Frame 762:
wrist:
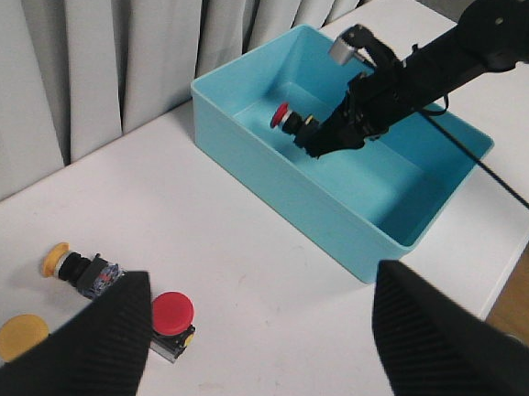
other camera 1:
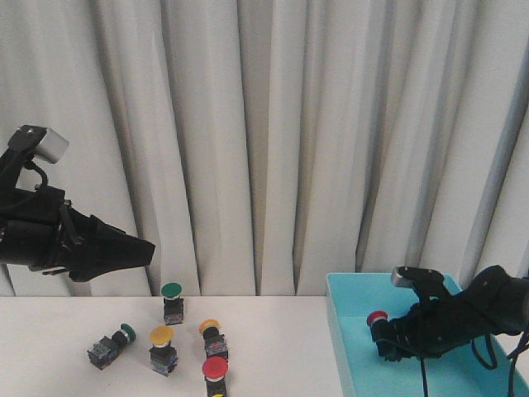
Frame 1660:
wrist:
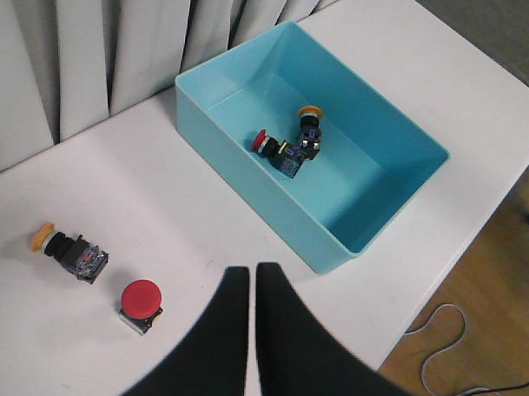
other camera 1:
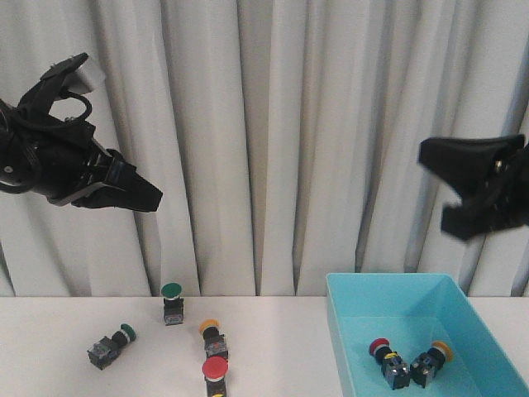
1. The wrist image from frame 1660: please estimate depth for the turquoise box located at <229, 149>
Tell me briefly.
Close to 52.3 centimetres.
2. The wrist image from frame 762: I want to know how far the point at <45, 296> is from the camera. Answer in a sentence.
I'd say 45.6 centimetres.
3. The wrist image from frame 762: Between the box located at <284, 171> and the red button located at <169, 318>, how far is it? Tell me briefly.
Straight line: 19.7 centimetres.
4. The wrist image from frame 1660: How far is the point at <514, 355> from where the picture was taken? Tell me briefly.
About 137.9 centimetres.
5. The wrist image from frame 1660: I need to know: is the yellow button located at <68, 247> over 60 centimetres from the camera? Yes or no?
No.
